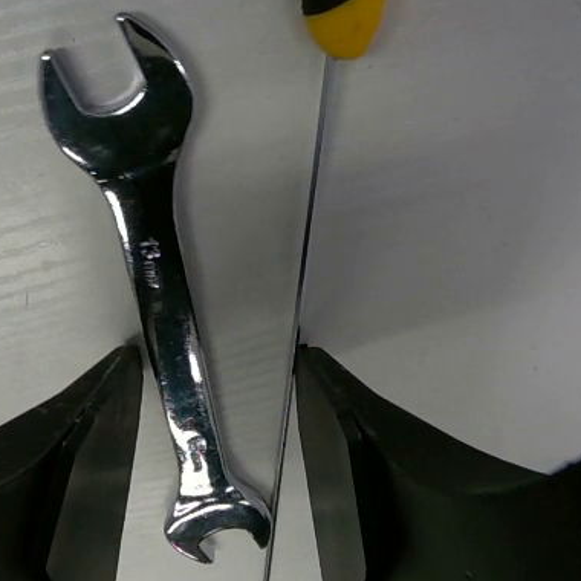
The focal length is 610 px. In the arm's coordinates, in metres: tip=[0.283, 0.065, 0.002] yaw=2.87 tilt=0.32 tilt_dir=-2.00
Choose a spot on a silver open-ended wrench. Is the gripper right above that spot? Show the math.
Silver open-ended wrench: at (152, 277)
Spot straight below the gripper: (216, 358)
Gap right in the image ≈ -0.014 m
Gap up in the image ≈ 0.025 m
Image right, in the arm's axes = (cos(yaw), sin(yaw)) = (cos(2.87), sin(2.87)) = (-0.963, 0.268)
Image up, in the arm's axes = (-sin(yaw), cos(yaw)) = (-0.268, -0.963)
Move = gap right * image right + gap up * image up = -0.014 * (-0.963, 0.268) + 0.025 * (-0.268, -0.963) = (0.007, -0.028) m
Target = tip + move = (0.283, 0.065) + (0.007, -0.028) = (0.290, 0.037) m
Distance to move = sqrt(0.007^2 + (-0.028)^2) = 0.029 m
Lined up (within 0.02 m)? 0.029 >= 0.02, so no
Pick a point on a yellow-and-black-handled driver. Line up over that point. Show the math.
Yellow-and-black-handled driver: at (349, 14)
Spot straight below the gripper: (216, 358)
Gap right in the image ≈ 0.024 m
Gap up in the image ≈ 0.079 m
Image right, in the arm's axes = (cos(yaw), sin(yaw)) = (cos(2.87), sin(2.87)) = (-0.963, 0.268)
Image up, in the arm's axes = (-sin(yaw), cos(yaw)) = (-0.268, -0.963)
Move = gap right * image right + gap up * image up = 0.024 * (-0.963, 0.268) + 0.079 * (-0.268, -0.963) = (-0.044, -0.070) m
Target = tip + move = (0.283, 0.065) + (-0.044, -0.070) = (0.239, -0.005) m
Distance to move = sqrt((-0.044)^2 + (-0.070)^2) = 0.083 m
Lined up to begin with (within 0.02 m)? 0.083 >= 0.02, so no
